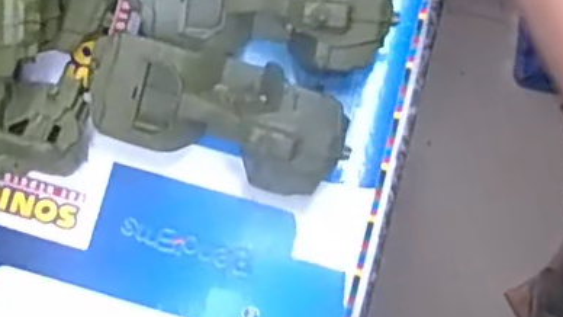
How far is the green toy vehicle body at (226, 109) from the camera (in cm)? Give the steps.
Edges: (92, 68), (343, 154)
True span ≈ 19.0 cm
Span in the image = √((343 − 92)² + (154 − 68)²) = 265 px
Focal length ≈ 810 px
Distance from the camera = focal length × true span ÷ span in the image = 810 × 19.0 ÷ 265 = 58.1 cm
